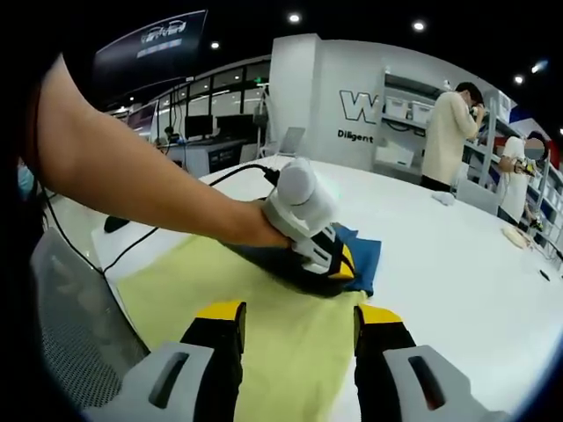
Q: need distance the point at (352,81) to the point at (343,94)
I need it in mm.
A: approx 263 mm
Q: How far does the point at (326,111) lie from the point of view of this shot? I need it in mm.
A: I'd estimate 2385 mm.
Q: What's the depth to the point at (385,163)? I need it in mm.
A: 1858 mm.
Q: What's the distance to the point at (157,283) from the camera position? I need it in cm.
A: I'd say 23.6 cm.
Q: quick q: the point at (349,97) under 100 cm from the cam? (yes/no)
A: no
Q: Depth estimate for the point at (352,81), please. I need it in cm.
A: Maybe 201.8 cm.
